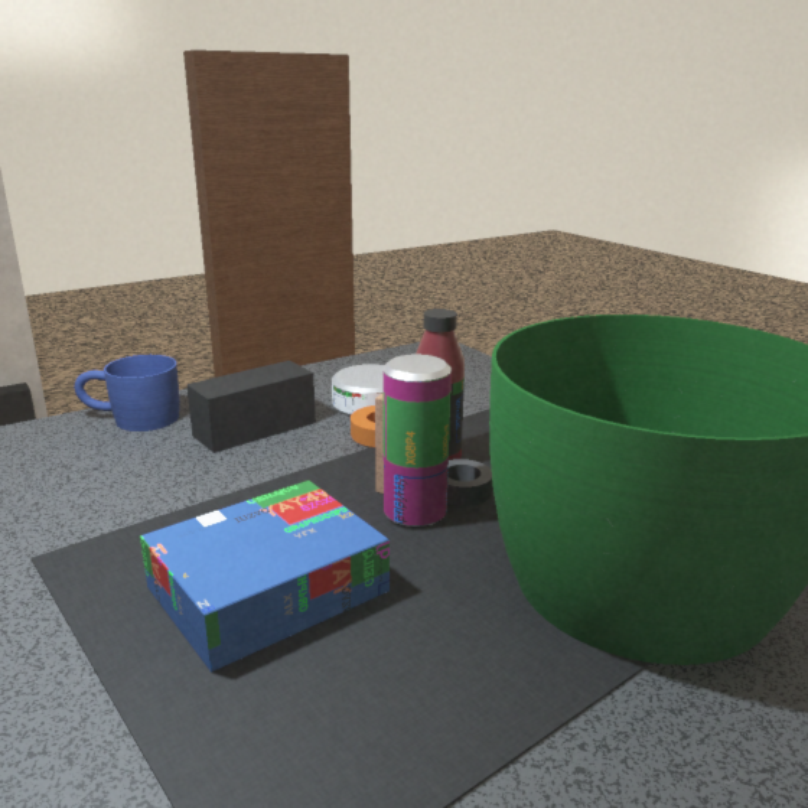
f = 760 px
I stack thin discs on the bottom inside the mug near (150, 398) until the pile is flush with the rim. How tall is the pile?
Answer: 5.3 cm
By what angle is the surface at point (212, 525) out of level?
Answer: 0°
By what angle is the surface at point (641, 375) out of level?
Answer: 87°
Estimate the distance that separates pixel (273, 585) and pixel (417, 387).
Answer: 18.2 cm
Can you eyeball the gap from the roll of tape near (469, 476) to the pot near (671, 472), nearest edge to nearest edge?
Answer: 5.2 cm
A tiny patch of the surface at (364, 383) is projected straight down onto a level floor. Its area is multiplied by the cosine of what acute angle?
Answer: 2°
